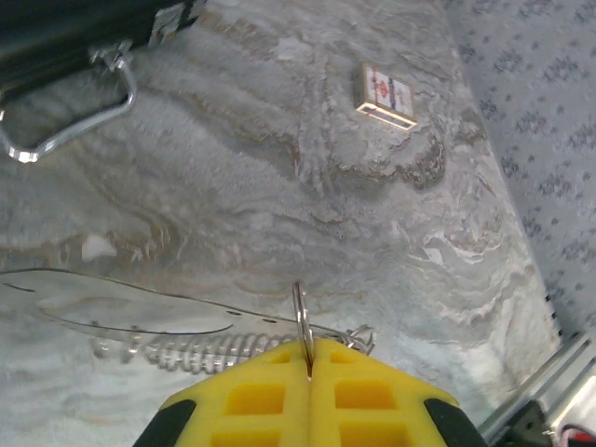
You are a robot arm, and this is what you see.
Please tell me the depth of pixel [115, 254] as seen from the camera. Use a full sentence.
From the look of it, pixel [115, 254] is 261 mm from the camera.
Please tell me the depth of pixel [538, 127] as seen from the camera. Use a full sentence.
From the look of it, pixel [538, 127] is 601 mm from the camera.
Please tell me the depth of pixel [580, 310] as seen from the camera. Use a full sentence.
From the look of it, pixel [580, 310] is 596 mm from the camera.
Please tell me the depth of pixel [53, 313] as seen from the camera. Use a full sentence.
From the look of it, pixel [53, 313] is 233 mm from the camera.
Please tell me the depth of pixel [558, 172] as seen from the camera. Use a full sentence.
From the look of it, pixel [558, 172] is 587 mm from the camera.
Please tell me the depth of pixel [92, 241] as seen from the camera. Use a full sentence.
From the look of it, pixel [92, 241] is 255 mm from the camera.
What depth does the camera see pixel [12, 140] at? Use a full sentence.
Pixel [12, 140] appears at a camera distance of 243 mm.
